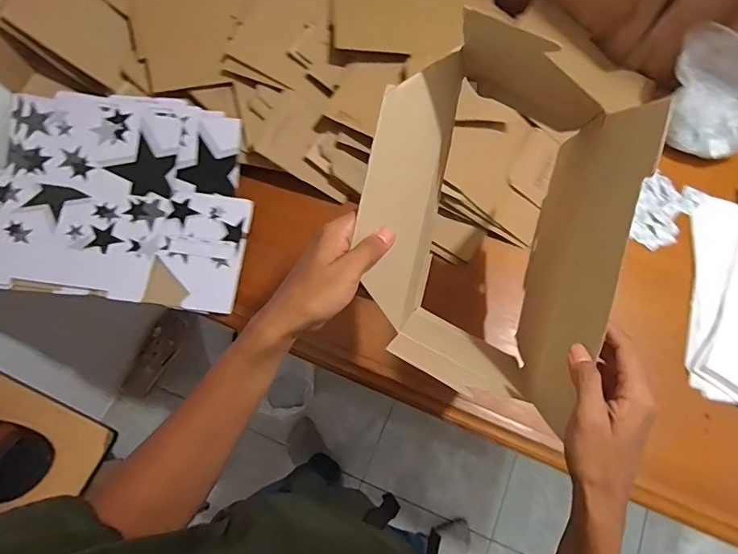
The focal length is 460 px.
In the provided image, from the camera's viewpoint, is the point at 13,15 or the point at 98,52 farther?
the point at 98,52

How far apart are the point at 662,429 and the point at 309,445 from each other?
1.027m

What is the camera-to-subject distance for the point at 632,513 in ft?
4.316

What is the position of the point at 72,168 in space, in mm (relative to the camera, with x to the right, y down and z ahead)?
(-526, -195, 869)

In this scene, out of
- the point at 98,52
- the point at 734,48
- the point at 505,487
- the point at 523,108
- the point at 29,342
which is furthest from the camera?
the point at 505,487

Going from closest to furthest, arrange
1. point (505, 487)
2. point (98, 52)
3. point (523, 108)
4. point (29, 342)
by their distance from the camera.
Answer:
point (523, 108), point (98, 52), point (29, 342), point (505, 487)

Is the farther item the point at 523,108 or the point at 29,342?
the point at 29,342

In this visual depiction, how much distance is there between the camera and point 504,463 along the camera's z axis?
1386 mm

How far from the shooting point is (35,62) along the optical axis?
33.99 inches

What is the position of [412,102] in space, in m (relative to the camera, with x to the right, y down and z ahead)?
(0.038, -0.151, 0.389)

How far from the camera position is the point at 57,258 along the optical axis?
846 mm

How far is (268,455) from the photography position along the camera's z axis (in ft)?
4.766

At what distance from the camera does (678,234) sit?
807 mm

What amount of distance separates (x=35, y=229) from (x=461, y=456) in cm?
120.5

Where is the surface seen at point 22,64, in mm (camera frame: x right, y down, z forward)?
(-599, -373, 845)

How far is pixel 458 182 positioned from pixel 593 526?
0.561 meters

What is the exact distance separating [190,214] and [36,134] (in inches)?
12.60

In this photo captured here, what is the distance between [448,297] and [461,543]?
35.65 inches

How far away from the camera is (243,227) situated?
841 mm

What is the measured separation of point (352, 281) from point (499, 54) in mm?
306

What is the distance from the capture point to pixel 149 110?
2.827 feet

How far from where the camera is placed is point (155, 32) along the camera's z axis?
962mm
